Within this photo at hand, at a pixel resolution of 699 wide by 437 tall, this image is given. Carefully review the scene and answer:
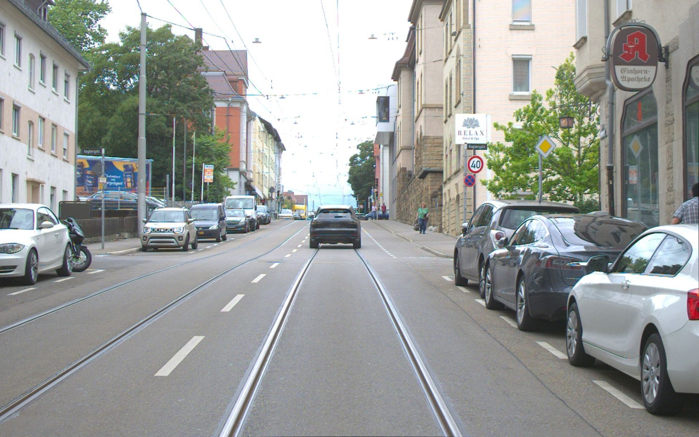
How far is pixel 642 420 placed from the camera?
908cm

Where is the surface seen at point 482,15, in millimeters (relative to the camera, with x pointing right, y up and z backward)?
(6207, 9029, -57163)

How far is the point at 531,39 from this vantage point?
187 feet

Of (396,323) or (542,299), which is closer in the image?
(542,299)

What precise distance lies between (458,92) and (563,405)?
5777 cm

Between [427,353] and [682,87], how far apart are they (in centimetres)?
1121

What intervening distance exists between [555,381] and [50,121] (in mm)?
47104

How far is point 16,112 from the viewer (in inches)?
1949

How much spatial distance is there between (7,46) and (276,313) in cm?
3444

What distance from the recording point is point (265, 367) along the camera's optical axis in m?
11.1

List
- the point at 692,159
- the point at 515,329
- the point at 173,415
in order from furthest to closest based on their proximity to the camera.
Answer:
the point at 692,159 > the point at 515,329 > the point at 173,415

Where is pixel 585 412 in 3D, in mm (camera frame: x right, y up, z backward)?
(1763, -1457, -9218)

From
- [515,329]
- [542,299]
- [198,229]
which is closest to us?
[542,299]

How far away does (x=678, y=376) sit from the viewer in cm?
875

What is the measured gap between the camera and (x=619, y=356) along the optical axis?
415 inches

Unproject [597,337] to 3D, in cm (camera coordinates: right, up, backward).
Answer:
(228, -112, -1135)

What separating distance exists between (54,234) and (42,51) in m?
33.2

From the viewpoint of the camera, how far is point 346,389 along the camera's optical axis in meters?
10.1

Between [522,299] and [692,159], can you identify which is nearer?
[522,299]

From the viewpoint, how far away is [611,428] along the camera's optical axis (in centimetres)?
863

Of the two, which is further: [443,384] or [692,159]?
[692,159]

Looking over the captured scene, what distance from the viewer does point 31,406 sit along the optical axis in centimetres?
919

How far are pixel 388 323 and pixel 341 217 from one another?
3209 centimetres
